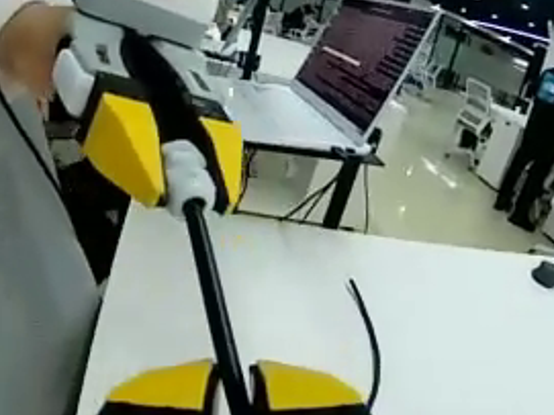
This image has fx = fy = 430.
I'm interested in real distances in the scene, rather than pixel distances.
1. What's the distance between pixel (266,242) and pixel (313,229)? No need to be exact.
Around 4 inches
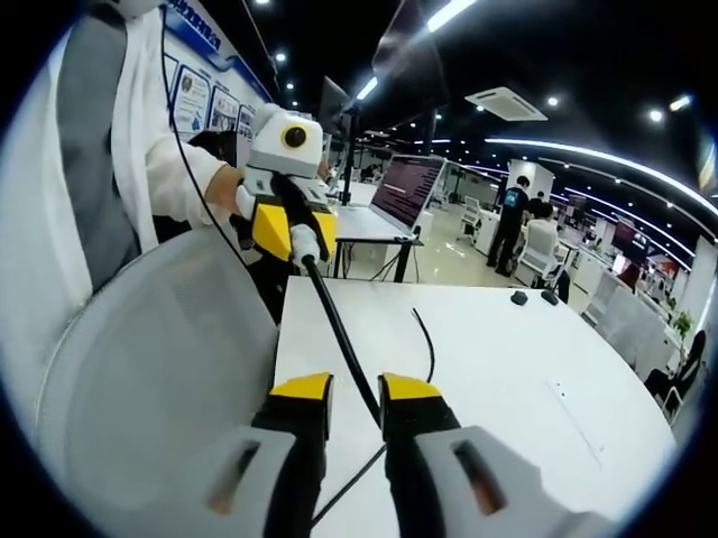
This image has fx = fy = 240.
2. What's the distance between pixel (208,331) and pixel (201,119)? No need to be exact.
Around 96 inches
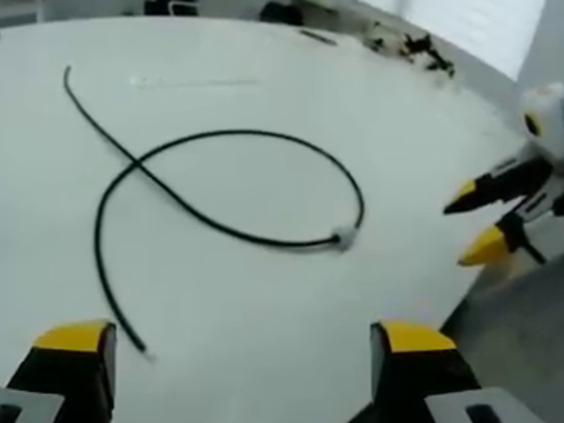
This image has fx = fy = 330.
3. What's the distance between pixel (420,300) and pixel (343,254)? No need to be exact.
Around 4 inches
